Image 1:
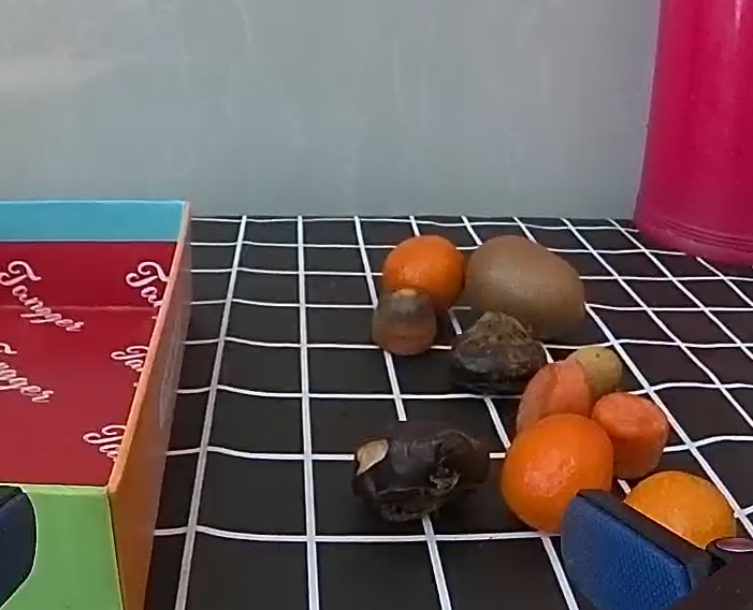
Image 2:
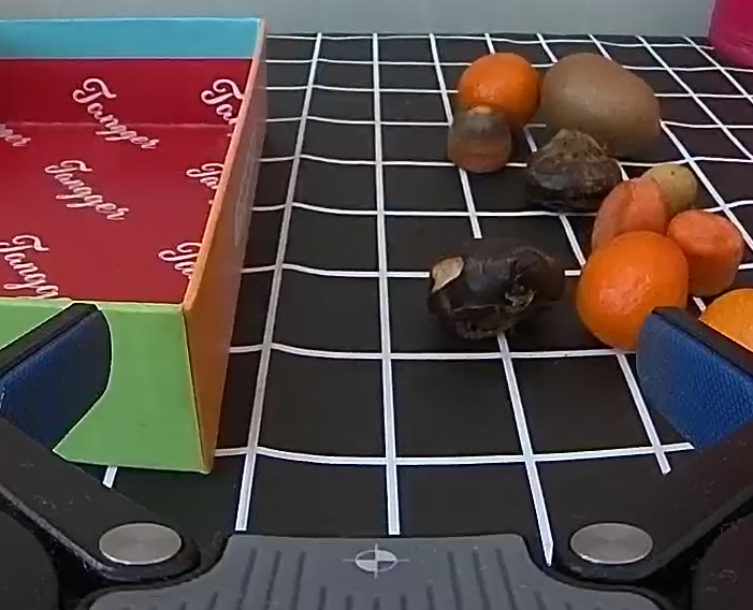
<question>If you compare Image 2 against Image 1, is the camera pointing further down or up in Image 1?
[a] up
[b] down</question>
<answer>a</answer>
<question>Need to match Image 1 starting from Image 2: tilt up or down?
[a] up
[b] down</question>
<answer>a</answer>
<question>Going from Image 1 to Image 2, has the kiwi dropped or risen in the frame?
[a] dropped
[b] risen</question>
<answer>b</answer>
